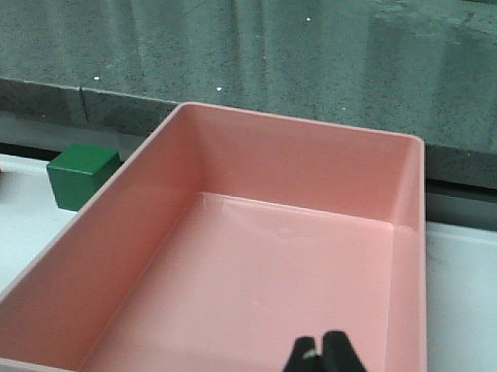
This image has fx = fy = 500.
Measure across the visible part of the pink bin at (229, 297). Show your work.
Actual size ≈ 25.3 cm
Edges: (4, 291), (425, 291)
Size in the image = 425 - 4 = 421 px
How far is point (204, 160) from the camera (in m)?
0.531
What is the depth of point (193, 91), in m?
0.545
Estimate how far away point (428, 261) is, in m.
0.500
